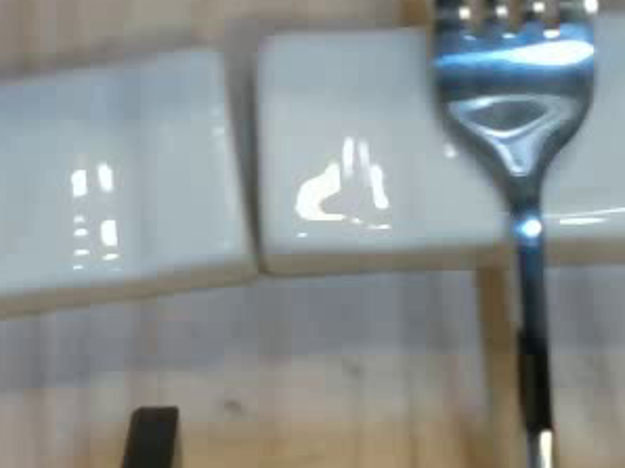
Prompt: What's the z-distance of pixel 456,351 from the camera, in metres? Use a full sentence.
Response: From where the picture was taken, pixel 456,351 is about 0.242 m away.

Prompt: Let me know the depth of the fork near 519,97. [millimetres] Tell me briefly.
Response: The fork near 519,97 sits 220 mm from the camera.

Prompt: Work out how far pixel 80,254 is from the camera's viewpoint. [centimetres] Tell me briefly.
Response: Pixel 80,254 has a depth from the camera of 22.7 cm.

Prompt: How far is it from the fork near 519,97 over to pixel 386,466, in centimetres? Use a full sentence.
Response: The actual distance between the fork near 519,97 and pixel 386,466 is close to 7.3 cm.

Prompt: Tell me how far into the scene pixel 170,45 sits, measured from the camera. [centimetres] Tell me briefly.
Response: The z-distance from the camera to pixel 170,45 is 25.0 cm.

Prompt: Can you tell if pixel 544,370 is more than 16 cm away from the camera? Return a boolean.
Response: True

